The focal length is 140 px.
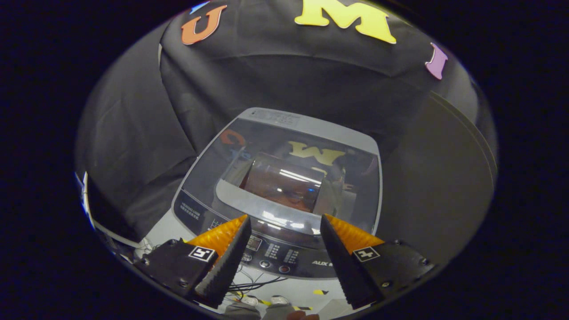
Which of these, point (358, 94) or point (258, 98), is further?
point (258, 98)

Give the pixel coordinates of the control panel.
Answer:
[284, 258]

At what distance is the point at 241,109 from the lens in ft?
1.50

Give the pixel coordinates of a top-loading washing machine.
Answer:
[284,186]

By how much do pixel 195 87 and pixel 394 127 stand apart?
751 mm

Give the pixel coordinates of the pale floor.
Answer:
(311, 289)

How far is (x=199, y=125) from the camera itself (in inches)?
21.57

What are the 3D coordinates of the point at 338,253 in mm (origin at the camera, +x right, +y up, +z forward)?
(36, -75, 76)

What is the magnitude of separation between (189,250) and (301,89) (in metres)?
0.45

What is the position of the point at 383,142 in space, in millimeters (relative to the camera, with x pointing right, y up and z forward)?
(341, 80, 427)

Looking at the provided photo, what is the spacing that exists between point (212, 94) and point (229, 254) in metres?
0.55

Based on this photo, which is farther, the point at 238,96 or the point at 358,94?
the point at 238,96

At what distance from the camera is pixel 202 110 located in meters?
0.49

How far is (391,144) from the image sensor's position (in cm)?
41.9

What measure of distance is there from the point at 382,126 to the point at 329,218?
424mm

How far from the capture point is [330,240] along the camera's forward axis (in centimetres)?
10.2

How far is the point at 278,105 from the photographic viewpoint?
42.2 centimetres

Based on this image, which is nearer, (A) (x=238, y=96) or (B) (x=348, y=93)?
(B) (x=348, y=93)

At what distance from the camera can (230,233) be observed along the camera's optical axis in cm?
9.9

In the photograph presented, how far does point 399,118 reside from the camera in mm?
345
